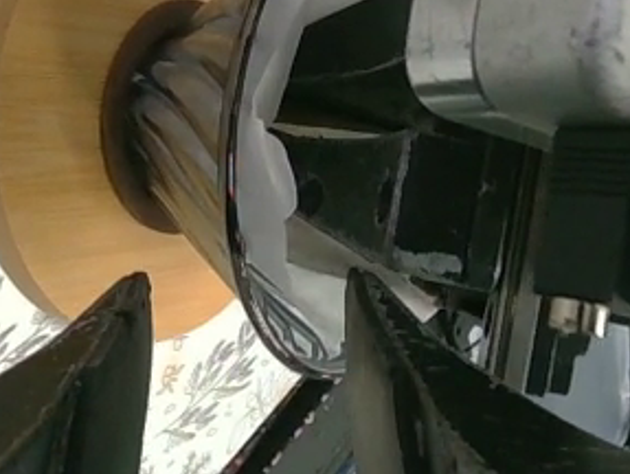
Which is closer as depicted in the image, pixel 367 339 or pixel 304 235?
pixel 367 339

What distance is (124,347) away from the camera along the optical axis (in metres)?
0.11

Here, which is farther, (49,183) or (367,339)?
(49,183)

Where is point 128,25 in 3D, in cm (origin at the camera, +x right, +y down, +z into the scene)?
(-4.4, -5.0, 19.8)

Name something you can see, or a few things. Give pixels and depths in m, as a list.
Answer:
- dripper [249, 165]: 0.152 m

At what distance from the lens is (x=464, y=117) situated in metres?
0.09

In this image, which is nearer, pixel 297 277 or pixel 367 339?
pixel 367 339

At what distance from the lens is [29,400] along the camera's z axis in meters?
0.09

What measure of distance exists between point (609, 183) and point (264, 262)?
86mm

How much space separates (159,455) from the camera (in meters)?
0.40

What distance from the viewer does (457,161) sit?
13.4 centimetres

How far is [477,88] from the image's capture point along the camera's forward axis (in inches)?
3.30

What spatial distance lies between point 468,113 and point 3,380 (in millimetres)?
59

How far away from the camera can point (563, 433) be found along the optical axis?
83mm

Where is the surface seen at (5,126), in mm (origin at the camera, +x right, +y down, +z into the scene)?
(-65, -23, 176)

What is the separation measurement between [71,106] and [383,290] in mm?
93

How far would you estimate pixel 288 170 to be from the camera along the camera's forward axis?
159mm

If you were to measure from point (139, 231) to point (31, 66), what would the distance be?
5.1 centimetres
